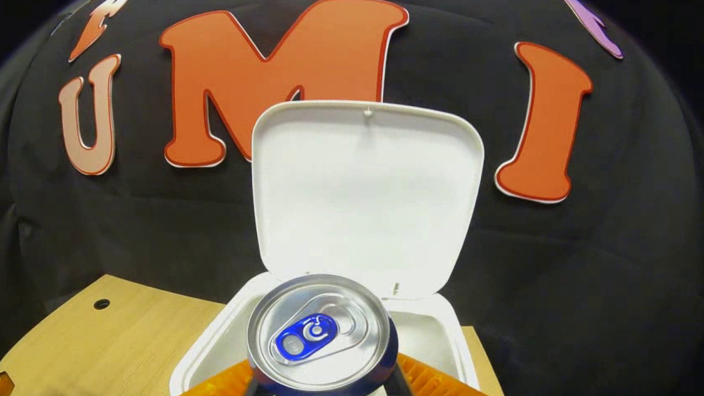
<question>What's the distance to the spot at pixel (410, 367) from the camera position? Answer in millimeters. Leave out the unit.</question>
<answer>104</answer>
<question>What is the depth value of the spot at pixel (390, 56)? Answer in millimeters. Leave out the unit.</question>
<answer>294</answer>
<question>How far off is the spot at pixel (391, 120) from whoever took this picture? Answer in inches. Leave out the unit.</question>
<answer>7.7</answer>
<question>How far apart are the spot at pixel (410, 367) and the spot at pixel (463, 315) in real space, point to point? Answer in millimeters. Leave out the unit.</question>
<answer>483</answer>
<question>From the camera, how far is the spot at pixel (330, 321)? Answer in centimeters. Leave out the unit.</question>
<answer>8.5</answer>
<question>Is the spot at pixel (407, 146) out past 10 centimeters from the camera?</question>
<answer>Yes</answer>
